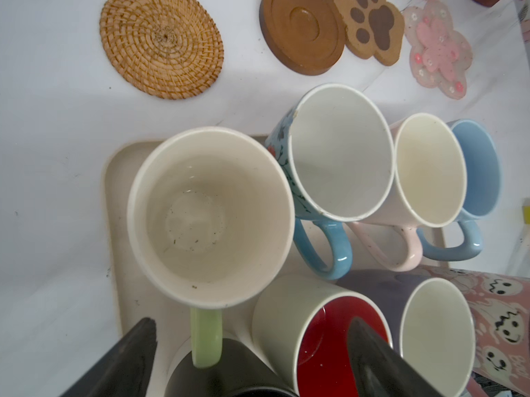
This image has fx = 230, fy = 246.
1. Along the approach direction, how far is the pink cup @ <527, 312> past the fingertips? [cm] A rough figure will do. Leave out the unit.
6
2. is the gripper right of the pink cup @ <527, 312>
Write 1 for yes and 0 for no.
0
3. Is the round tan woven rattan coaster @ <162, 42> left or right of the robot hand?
left
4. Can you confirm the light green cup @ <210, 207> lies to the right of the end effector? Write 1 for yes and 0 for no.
0
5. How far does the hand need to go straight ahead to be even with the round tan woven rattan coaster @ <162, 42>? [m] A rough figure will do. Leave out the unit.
0.19
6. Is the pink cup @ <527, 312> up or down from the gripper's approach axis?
down
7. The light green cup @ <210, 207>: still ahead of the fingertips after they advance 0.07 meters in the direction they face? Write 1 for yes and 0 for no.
1
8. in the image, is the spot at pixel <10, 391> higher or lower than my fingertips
lower
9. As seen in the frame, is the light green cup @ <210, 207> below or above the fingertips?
above
